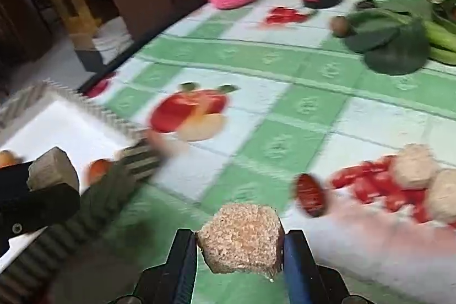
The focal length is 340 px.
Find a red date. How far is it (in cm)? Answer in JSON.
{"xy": [311, 196], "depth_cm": 19.6}
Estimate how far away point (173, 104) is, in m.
0.327
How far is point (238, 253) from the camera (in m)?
0.115
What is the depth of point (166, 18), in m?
0.488
